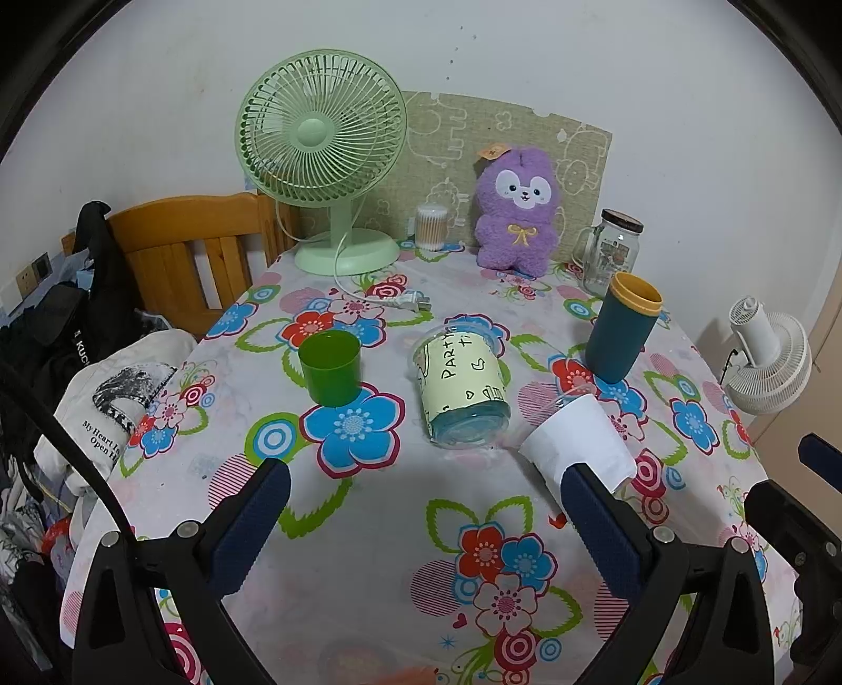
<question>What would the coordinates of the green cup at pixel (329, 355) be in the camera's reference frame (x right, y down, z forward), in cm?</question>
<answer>[-8.4, -1.1, 28.0]</answer>
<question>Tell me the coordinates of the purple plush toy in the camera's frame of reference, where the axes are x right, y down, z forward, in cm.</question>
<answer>[14.8, -26.6, 43.6]</answer>
